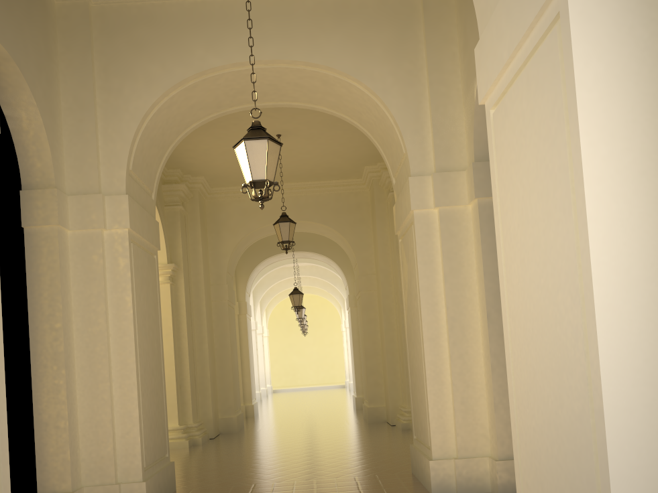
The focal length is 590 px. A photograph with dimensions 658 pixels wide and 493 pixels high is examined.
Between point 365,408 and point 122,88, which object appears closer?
point 122,88

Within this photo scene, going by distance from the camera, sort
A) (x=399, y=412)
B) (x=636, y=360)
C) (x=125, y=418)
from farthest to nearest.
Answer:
(x=399, y=412)
(x=125, y=418)
(x=636, y=360)

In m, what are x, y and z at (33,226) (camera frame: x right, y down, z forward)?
(-3.47, -0.22, 7.02)

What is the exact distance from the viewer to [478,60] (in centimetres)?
458

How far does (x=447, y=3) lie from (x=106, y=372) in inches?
249

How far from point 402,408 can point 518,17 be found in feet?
37.2

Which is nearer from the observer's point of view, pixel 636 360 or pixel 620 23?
pixel 636 360

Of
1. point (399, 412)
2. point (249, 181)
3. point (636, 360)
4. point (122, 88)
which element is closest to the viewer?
point (636, 360)

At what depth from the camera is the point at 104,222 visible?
7.38 metres

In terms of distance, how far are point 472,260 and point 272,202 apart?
964 centimetres

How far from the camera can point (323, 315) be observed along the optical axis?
139ft

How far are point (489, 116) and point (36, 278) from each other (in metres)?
5.37

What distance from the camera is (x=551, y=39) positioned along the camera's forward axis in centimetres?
339

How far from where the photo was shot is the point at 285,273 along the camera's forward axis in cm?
2967

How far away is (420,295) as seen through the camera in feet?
24.3

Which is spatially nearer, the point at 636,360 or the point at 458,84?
the point at 636,360

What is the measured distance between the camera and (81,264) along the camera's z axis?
23.8 feet

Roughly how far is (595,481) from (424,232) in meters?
4.90

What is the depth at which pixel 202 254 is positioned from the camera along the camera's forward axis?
15.1 m

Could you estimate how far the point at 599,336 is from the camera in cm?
285

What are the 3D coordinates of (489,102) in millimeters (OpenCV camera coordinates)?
(1158, -1023, 4450)

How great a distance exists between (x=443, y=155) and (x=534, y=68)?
13.3 feet

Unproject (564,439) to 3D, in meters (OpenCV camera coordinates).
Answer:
(1.34, 1.09, 3.22)
